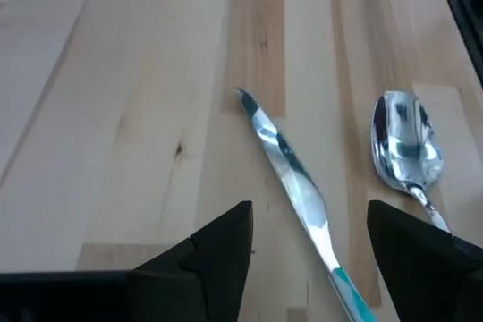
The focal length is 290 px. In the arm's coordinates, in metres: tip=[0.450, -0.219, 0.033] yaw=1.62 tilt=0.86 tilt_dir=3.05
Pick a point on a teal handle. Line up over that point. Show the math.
Teal handle: pixel (342, 281)
Spot straight below the gripper: (294, 237)
Error right in the picture ~ 0.021 m
Error up in the picture ~ -0.020 m
Picture right, in the arm's axes = (cos(yaw), sin(yaw)) = (cos(1.62), sin(1.62)) = (-0.049, 0.999)
Picture up, in the arm's axes = (-sin(yaw), cos(yaw)) = (-0.999, -0.049)
Move = error right * picture right + error up * picture up = 0.021 * (-0.049, 0.999) + (-0.020) * (-0.999, -0.049) = (0.019, 0.022) m
New position = tip + move = (0.450, -0.219) + (0.019, 0.022) = (0.469, -0.197) m
Length of the move = sqrt(0.019**2 + 0.022**2) = 0.029 m
Already lined up (within 0.02 m)? 0.029 >= 0.02, so no
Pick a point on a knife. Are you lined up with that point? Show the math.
Knife: pixel (306, 199)
Spot straight below the gripper: (294, 237)
Error right in the picture ~ 0.006 m
Error up in the picture ~ 0.017 m
Picture right, in the arm's axes = (cos(yaw), sin(yaw)) = (cos(1.62), sin(1.62)) = (-0.049, 0.999)
Picture up, in the arm's axes = (-sin(yaw), cos(yaw)) = (-0.999, -0.049)
Move = error right * picture right + error up * picture up = 0.006 * (-0.049, 0.999) + 0.017 * (-0.999, -0.049) = (-0.017, 0.005) m
New position = tip + move = (0.450, -0.219) + (-0.017, 0.005) = (0.433, -0.214) m
Length of the move = sqrt((-0.017)**2 + 0.005**2) = 0.018 m
Lined up (within 0.02 m)? 0.018 < 0.02, so yes
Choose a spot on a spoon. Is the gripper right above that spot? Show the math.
Spoon: pixel (405, 151)
Spot straight below the gripper: (294, 237)
Error right in the picture ~ 0.058 m
Error up in the picture ~ 0.043 m
Picture right, in the arm's axes = (cos(yaw), sin(yaw)) = (cos(1.62), sin(1.62)) = (-0.049, 0.999)
Picture up, in the arm's axes = (-sin(yaw), cos(yaw)) = (-0.999, -0.049)
Move = error right * picture right + error up * picture up = 0.058 * (-0.049, 0.999) + 0.043 * (-0.999, -0.049) = (-0.046, 0.056) m
New position = tip + move = (0.450, -0.219) + (-0.046, 0.056) = (0.404, -0.163) m
Length of the move = sqrt((-0.046)**2 + 0.056**2) = 0.072 m
Lined up (within 0.02 m)? 0.072 >= 0.02, so no
